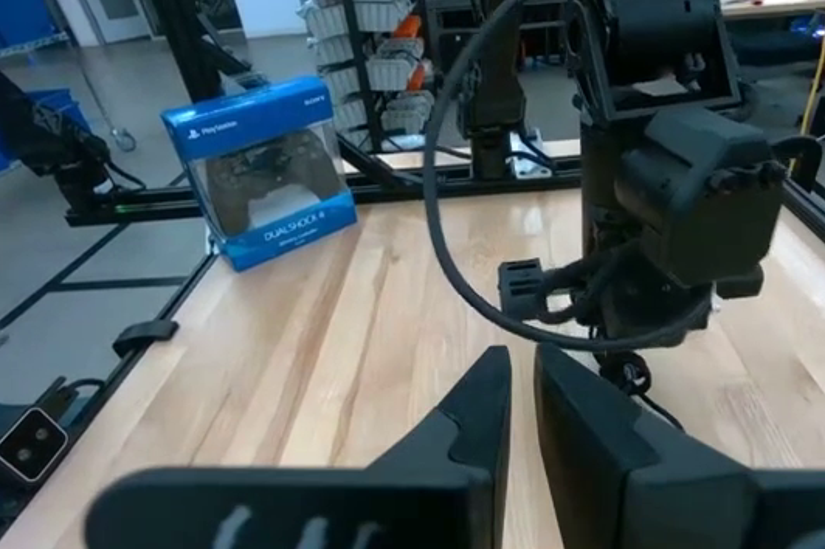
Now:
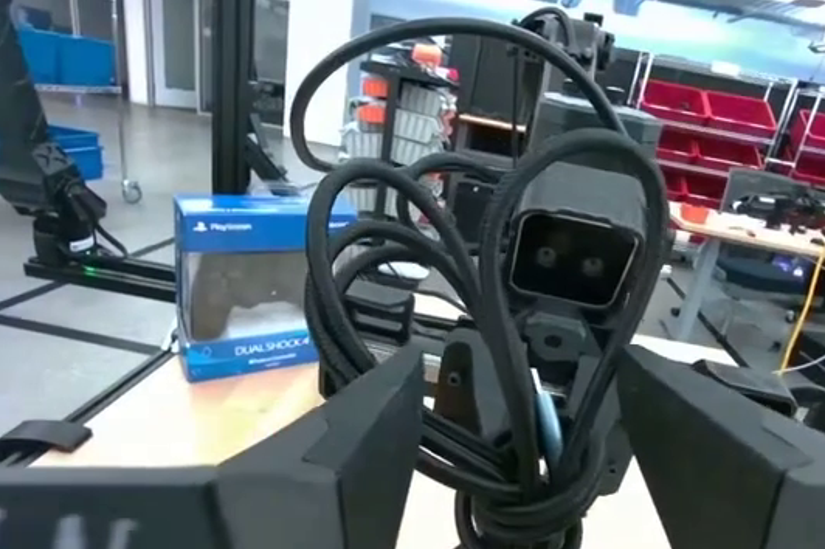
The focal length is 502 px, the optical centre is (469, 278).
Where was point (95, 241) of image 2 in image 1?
[113, 182]
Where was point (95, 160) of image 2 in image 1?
[78, 117]
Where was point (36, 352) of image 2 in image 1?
[109, 306]
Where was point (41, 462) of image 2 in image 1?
[149, 352]
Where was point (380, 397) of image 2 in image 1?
on the gripper
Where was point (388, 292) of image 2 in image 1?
moved
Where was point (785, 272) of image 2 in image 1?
[806, 36]
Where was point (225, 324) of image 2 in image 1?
[248, 217]
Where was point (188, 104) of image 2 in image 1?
[139, 32]
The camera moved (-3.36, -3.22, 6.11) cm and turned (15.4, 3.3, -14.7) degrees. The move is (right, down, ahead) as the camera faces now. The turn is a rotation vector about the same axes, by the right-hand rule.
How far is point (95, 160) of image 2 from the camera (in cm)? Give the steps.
In image 1: (78, 117)
Lens distortion: small
Without the rotation = (78, 117) rotated by (-15.4, -3.3, 14.7) degrees = (97, 159)
Disparity in x = 97 - 95 = 2 px, too small to triangulate
Depth by eye ~ 307.4 cm
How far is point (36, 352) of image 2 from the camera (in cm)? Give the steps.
In image 1: (109, 306)
Lens distortion: small
Without the rotation = (109, 306) rotated by (-15.4, -3.3, 14.7) degrees = (40, 344)
Disparity in y = 344 - 352 = -8 px, too small to triangulate
Depth by eye ~ 182.2 cm
